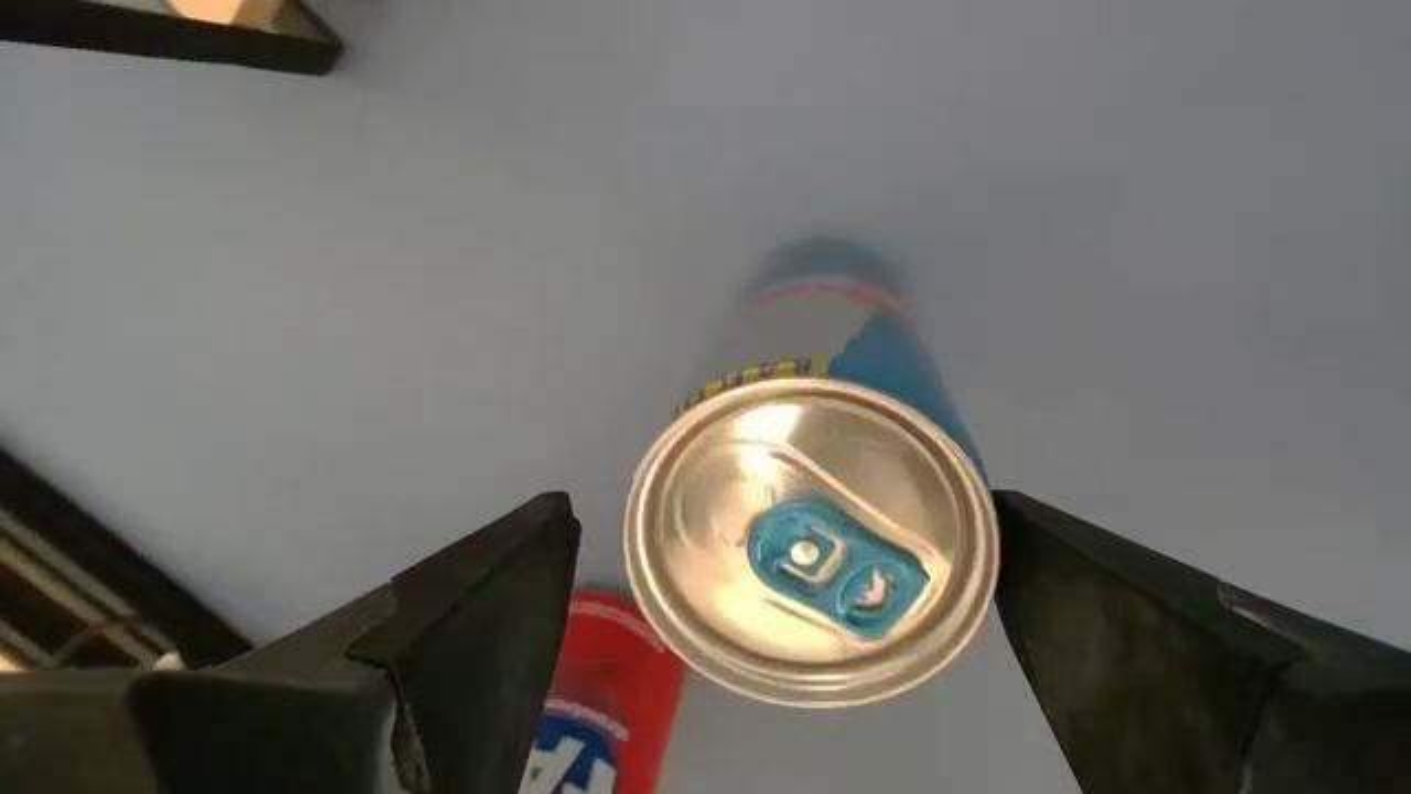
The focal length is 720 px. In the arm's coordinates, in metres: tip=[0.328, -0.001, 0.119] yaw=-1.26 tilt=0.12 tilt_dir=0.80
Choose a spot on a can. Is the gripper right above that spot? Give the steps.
Can: at (810, 537)
Spot straight below the gripper: (778, 528)
Offset right in the image: about 0.005 m
Offset up in the image: about 0.002 m
Image right, in the arm's axes = (cos(yaw), sin(yaw)) = (cos(-1.26), sin(-1.26)) = (0.306, -0.952)
Image up, in the arm's axes = (-sin(yaw), cos(yaw)) = (0.952, 0.306)
Move = offset right * image right + offset up * image up = 0.005 * (0.306, -0.952) + 0.002 * (0.952, 0.306) = (0.003, -0.004) m
Target = tip + move = (0.328, -0.001) + (0.003, -0.004) = (0.331, -0.005) m
Distance to move = sqrt(0.003^2 + (-0.004)^2) = 0.005 m
Lined up (within 0.02 m)? 0.005 < 0.02, so yes
